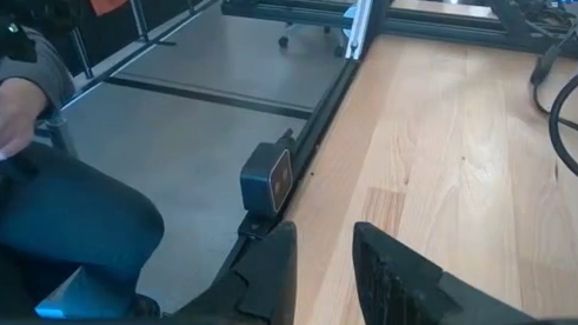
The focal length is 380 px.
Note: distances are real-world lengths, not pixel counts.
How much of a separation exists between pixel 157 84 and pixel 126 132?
49.2cm

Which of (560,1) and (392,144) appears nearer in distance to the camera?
(392,144)

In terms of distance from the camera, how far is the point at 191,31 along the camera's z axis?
2.885 m

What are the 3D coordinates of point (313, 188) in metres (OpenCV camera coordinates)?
(0.023, 0.025, 0.364)

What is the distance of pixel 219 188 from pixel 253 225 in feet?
4.186

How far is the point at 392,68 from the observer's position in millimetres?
549

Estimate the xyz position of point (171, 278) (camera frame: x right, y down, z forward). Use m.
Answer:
(-0.387, 0.381, 1.252)

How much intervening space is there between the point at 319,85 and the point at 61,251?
5.845 feet

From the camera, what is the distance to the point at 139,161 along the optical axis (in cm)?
172.5

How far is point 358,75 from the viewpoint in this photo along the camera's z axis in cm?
53.4

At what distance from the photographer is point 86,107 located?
2101mm

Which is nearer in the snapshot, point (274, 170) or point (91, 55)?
point (274, 170)

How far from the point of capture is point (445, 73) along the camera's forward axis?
0.531 m

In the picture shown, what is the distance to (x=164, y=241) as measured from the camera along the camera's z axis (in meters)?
1.368

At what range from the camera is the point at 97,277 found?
738mm

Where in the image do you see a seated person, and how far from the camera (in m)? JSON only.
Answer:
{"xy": [0, 192], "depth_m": 0.531}

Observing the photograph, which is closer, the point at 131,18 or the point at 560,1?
the point at 560,1

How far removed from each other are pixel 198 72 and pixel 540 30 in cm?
206.0
